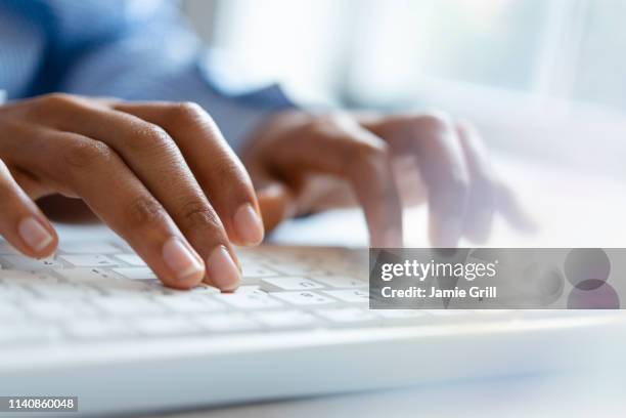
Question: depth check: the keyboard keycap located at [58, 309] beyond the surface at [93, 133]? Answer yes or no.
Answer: no

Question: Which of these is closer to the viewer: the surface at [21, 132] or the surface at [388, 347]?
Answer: the surface at [388, 347]

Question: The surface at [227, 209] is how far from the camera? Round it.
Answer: 35 centimetres

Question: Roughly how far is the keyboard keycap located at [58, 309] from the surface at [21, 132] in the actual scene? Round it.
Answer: 11 centimetres

